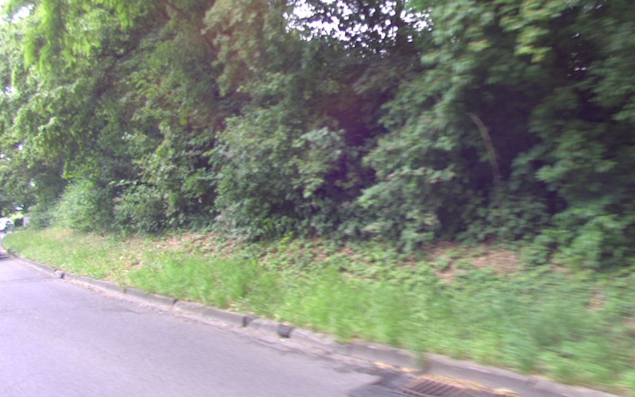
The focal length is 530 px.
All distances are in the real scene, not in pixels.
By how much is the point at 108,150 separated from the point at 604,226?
1499 centimetres

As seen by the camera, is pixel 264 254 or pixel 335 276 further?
pixel 264 254

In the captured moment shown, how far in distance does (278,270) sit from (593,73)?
5217mm

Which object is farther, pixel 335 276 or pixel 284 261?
pixel 284 261

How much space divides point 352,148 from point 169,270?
379 centimetres

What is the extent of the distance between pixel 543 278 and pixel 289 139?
15.1ft

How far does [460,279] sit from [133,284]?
624 centimetres

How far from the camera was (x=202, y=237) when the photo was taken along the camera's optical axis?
477 inches

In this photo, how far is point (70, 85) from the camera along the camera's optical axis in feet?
56.1

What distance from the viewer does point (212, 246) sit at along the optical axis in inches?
442

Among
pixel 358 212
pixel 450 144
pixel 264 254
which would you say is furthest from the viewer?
pixel 264 254

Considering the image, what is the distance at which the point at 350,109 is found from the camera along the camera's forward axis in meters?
10.1

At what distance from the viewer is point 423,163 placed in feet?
23.2

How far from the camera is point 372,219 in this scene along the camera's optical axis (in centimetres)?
838

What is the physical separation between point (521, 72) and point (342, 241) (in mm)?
4224

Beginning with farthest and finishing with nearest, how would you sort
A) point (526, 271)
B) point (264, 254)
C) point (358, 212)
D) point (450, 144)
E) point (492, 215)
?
point (264, 254) → point (358, 212) → point (492, 215) → point (450, 144) → point (526, 271)

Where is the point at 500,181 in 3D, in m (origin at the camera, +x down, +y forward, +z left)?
(-0.24, 7.37, -2.62)

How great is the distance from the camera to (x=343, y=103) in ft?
31.8

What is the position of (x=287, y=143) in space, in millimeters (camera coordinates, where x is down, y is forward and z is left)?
(-852, 8644, 472)

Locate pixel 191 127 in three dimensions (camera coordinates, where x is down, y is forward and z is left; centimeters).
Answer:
(-188, 1487, 338)

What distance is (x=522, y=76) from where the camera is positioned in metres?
5.43

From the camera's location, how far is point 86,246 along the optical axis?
16030mm

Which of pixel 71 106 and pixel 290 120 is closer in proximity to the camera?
pixel 290 120
